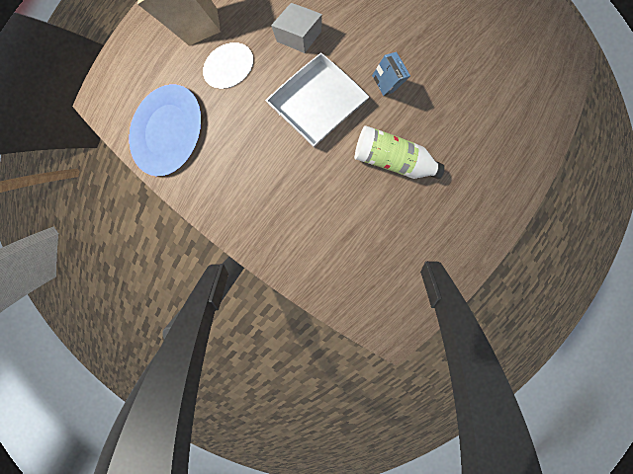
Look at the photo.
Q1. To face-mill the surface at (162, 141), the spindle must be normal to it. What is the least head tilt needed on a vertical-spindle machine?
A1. 0 degrees.

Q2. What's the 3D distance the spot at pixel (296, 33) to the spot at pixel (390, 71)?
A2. 163 millimetres.

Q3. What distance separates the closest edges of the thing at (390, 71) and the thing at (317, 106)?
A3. 36 millimetres.

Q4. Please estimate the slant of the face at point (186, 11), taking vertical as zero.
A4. 0 degrees.

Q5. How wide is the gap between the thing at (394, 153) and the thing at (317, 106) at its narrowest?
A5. 32 millimetres.

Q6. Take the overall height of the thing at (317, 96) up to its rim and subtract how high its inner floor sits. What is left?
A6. 29 millimetres.

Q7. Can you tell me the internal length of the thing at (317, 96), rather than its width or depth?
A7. 124 millimetres.

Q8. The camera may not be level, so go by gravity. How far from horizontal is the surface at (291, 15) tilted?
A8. 0 degrees.

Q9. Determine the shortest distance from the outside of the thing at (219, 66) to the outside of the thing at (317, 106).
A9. 75 millimetres.

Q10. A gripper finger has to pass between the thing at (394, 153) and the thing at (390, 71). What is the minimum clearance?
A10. 74 millimetres.

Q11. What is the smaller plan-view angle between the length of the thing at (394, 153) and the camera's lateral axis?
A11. 15 degrees.

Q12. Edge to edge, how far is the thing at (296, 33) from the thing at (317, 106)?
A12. 32 millimetres.

